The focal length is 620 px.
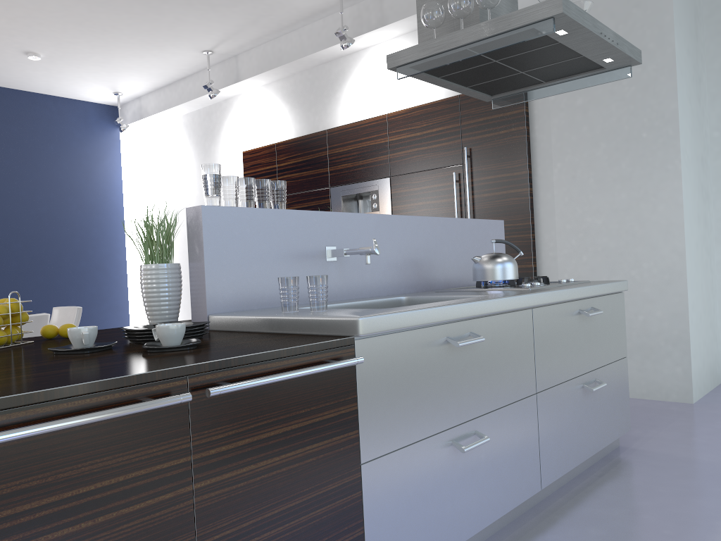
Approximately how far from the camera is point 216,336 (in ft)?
6.48

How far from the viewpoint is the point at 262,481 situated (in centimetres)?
150

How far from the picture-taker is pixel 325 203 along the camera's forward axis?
648 cm

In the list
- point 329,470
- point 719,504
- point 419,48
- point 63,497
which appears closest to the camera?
point 63,497

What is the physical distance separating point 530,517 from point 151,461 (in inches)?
70.5

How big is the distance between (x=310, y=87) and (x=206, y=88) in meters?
1.15

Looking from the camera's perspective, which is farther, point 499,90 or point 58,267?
point 58,267

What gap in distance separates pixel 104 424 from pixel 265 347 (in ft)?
1.57

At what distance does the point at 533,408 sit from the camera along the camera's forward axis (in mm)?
2557

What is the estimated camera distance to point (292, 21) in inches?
241

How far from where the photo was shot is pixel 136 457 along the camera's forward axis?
1.26m

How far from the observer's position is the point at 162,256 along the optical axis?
7.64 feet

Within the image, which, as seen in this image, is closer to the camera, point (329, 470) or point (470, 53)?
point (329, 470)

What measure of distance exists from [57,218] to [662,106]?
7.11 meters

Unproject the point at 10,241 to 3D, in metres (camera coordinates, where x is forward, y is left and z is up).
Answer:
(7.65, 4.29, 0.35)

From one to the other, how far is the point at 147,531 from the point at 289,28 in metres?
5.84

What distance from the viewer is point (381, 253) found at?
9.75ft

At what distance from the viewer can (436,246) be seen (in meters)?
3.31

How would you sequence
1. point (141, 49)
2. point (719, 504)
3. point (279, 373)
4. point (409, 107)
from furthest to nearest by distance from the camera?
point (141, 49)
point (409, 107)
point (719, 504)
point (279, 373)

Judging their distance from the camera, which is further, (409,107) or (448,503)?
(409,107)

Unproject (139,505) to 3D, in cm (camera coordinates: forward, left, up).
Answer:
(126, 45, -47)

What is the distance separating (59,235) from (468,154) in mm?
5588

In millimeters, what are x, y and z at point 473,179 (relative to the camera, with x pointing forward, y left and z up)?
(5307, -961, 775)
